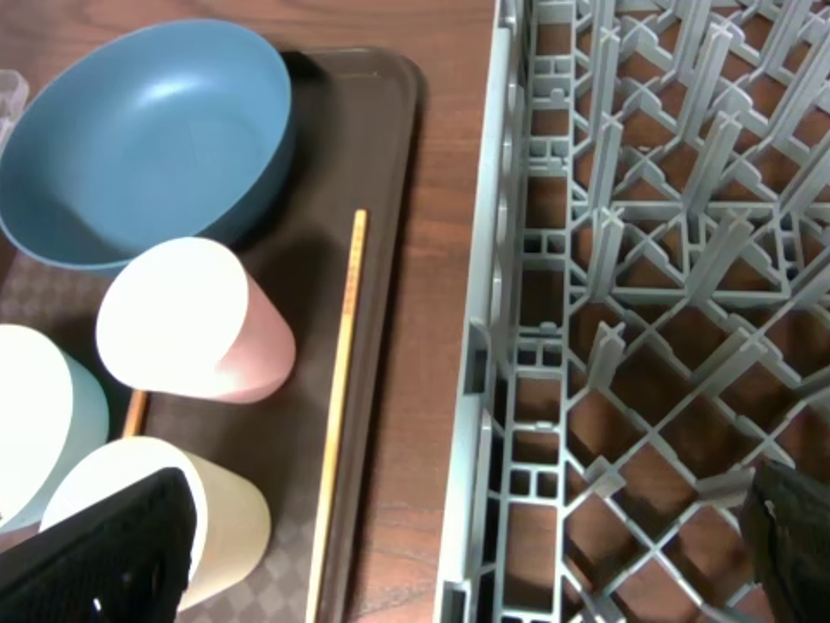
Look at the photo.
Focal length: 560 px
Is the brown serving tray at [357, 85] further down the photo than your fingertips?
No.
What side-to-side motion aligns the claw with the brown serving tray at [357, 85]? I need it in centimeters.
Should be 7.7 cm to the left.
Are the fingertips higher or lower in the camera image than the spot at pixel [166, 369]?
The fingertips are lower in the camera image.
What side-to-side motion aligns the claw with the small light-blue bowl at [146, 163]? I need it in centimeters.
Should be 23.0 cm to the left.
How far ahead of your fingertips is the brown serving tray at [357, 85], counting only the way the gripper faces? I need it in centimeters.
37.1 cm.
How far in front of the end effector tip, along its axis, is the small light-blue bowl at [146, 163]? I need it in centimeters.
34.1 cm ahead.
